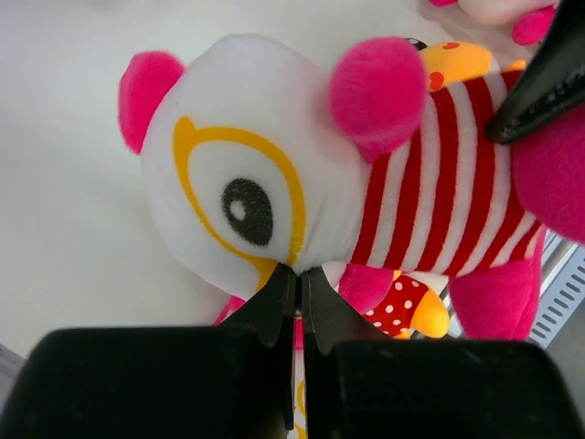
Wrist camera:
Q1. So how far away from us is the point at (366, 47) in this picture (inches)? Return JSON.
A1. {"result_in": 3.9}

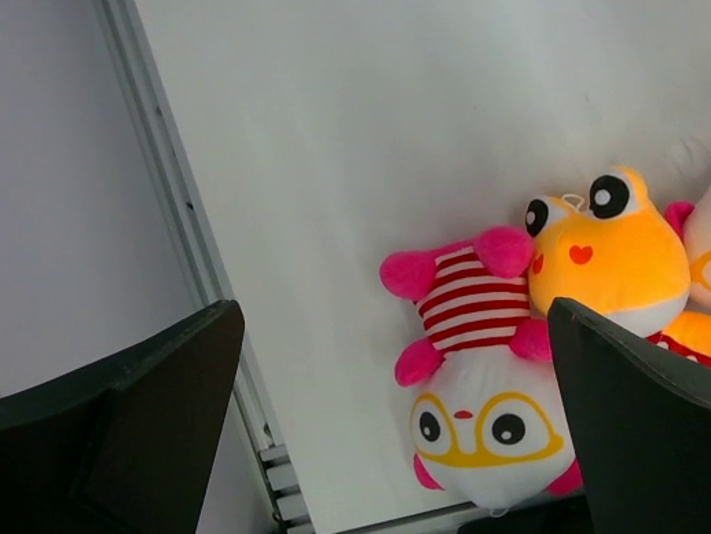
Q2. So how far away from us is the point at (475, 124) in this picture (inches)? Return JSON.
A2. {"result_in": 16.8}

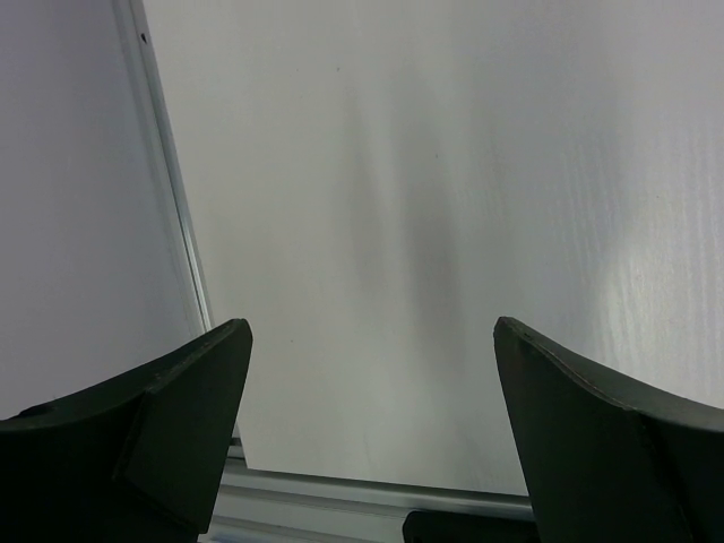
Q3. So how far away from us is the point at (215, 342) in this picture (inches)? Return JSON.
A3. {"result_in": 4.7}

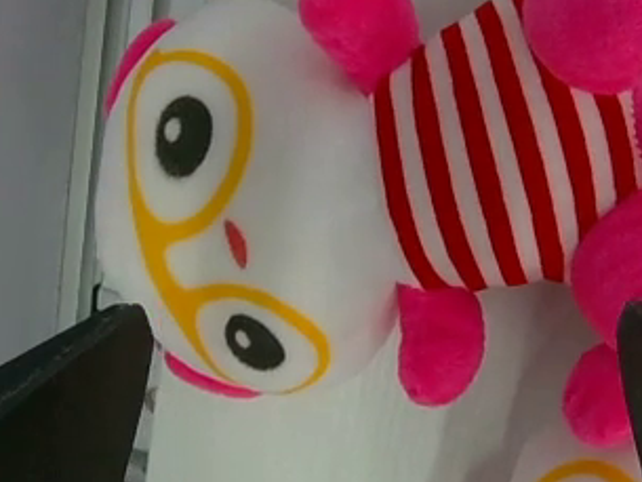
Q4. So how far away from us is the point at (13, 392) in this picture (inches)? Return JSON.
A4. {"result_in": 4.0}

